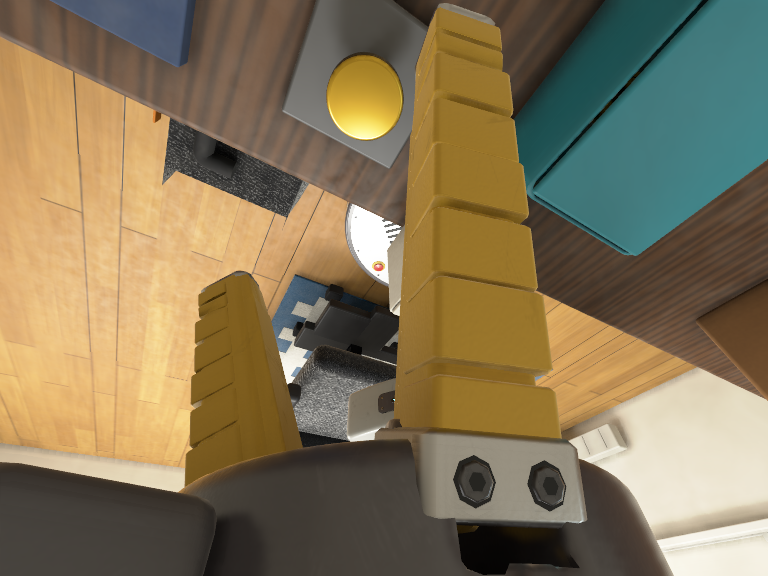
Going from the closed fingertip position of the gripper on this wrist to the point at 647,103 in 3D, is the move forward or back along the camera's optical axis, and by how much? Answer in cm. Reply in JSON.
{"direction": "forward", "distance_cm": 13.2}

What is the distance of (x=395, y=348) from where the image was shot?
1.834 m

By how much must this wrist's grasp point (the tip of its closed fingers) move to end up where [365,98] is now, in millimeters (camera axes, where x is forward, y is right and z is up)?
(158, -17, 151)

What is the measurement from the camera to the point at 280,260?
147.7cm

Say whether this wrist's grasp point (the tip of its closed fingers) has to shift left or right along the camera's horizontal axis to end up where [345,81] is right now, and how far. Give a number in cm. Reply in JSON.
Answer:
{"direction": "left", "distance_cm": 3.3}

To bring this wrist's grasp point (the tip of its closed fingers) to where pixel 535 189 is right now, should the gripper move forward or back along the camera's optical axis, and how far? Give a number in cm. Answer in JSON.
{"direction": "forward", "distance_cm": 18.6}

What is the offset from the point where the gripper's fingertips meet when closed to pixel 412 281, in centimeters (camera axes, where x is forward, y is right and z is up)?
(-8.3, 0.5, -1.6)

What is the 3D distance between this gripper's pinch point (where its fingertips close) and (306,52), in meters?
0.296

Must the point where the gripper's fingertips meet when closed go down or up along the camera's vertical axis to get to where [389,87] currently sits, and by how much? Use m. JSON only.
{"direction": "up", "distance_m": 0.158}

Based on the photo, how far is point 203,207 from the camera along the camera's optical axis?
1289 millimetres

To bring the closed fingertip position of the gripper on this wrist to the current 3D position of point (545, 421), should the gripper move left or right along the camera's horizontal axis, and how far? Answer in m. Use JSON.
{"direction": "right", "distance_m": 0.020}

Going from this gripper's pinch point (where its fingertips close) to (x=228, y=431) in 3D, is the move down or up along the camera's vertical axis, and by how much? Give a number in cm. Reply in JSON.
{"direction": "down", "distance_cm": 5.5}

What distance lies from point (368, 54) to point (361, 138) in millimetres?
67

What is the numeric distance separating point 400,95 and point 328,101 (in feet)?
0.211

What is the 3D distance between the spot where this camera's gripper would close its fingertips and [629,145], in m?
0.288

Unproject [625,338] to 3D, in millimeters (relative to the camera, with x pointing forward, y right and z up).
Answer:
(1938, 1398, -292)

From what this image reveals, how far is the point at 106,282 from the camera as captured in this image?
60.66 inches

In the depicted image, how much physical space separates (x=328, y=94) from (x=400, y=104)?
64 millimetres

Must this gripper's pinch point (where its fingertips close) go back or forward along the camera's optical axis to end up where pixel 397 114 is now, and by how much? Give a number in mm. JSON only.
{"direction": "forward", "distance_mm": 168}

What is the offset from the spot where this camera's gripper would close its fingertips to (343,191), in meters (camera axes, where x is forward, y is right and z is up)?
(0.317, -0.056, 0.114)
